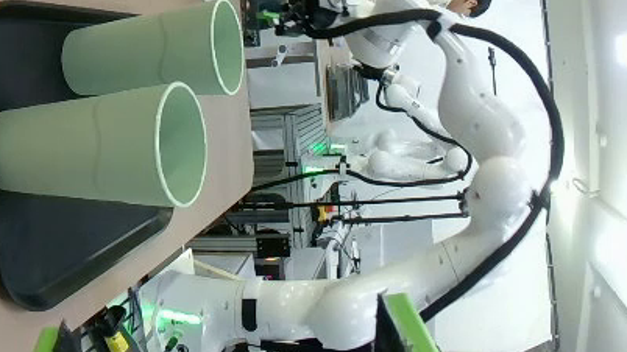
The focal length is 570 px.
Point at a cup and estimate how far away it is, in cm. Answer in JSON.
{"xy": [133, 147], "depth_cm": 35.3}
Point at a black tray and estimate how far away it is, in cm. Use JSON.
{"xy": [53, 243], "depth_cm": 50.6}
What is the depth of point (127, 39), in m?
0.50
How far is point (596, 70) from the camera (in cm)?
328.8
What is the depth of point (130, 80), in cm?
50.3
